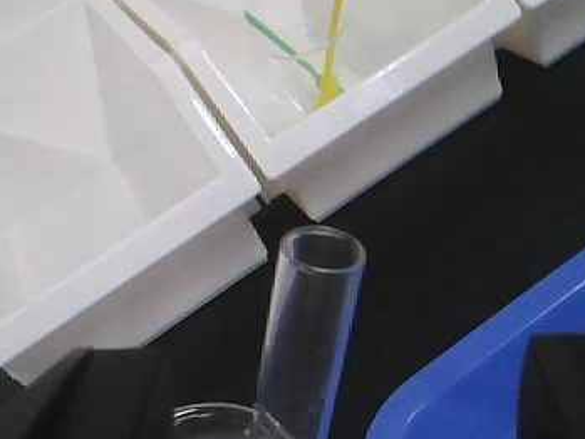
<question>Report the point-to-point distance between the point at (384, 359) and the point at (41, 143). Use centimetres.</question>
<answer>31.3 cm</answer>
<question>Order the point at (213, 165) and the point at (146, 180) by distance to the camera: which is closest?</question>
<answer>the point at (213, 165)</answer>
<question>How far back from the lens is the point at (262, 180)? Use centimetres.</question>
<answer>41.1 cm</answer>
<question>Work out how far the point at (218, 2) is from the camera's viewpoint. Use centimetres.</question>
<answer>56.5 cm</answer>
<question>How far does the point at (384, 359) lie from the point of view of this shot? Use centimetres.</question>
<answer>34.8 cm</answer>
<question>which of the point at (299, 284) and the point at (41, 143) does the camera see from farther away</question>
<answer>the point at (41, 143)</answer>
